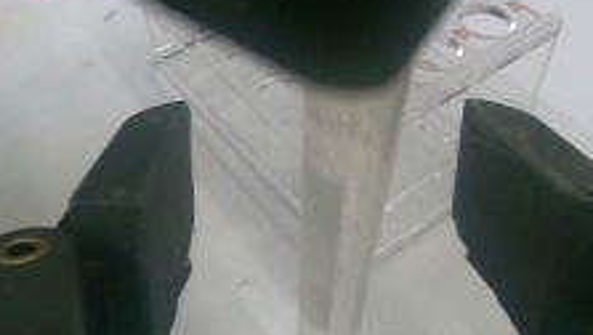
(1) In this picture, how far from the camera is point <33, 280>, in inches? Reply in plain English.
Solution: From the viewpoint of this photo, point <33, 280> is 3.2 inches away.
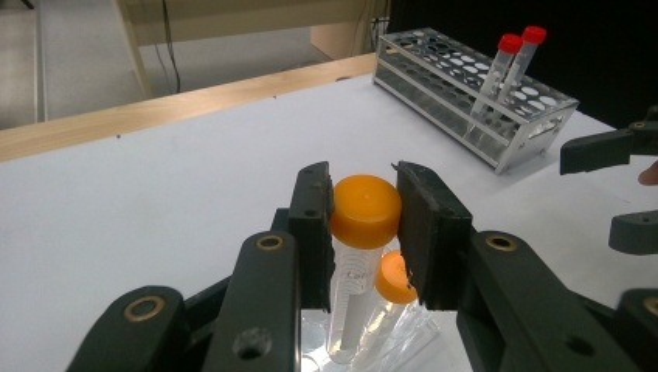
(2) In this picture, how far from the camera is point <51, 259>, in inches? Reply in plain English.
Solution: From the viewpoint of this photo, point <51, 259> is 10.4 inches away.
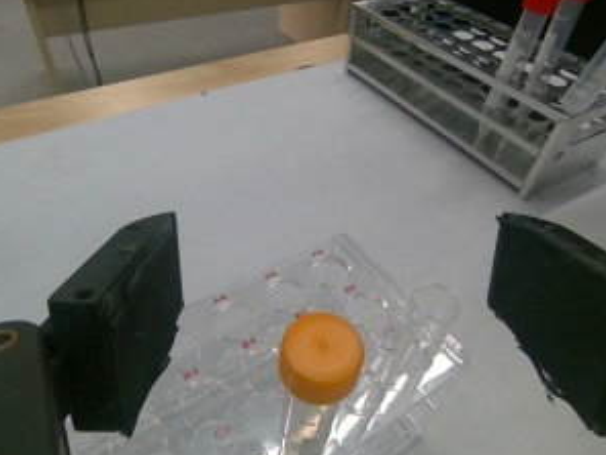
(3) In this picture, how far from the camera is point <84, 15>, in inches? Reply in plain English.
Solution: From the viewpoint of this photo, point <84, 15> is 51.5 inches away.
